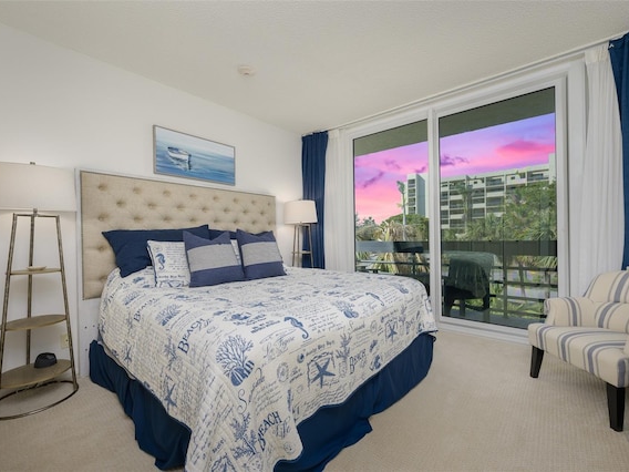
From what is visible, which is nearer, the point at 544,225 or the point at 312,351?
the point at 312,351

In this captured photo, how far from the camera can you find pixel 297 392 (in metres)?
1.20

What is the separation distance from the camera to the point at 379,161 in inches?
152

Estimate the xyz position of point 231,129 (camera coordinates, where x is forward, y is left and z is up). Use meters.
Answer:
(3.40, 0.92, 1.19)

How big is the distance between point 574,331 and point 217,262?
95.3 inches

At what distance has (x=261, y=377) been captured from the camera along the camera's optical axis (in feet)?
3.47

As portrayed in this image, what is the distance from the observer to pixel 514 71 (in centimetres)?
271

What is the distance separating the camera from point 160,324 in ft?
4.74

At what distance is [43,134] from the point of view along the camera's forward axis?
2189mm

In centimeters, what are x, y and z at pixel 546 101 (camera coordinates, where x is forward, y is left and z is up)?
(269, -209, 121)

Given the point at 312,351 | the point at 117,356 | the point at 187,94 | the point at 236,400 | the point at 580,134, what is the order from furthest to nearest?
the point at 187,94
the point at 580,134
the point at 117,356
the point at 312,351
the point at 236,400

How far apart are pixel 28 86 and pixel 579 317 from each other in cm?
415

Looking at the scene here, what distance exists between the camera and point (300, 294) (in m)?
1.79

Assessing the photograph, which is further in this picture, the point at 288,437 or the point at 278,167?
the point at 278,167

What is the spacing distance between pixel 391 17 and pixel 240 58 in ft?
3.89

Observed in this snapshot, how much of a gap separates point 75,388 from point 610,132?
4.26m

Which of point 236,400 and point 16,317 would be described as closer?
point 236,400

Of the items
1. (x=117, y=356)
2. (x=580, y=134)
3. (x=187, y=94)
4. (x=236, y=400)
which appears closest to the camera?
(x=236, y=400)

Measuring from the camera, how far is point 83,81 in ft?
7.80

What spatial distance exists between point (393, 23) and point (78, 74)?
237cm

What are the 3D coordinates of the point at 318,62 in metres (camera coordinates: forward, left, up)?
(2.51, -0.03, 1.44)

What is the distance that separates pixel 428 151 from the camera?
133 inches

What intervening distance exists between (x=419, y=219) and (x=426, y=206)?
18 cm
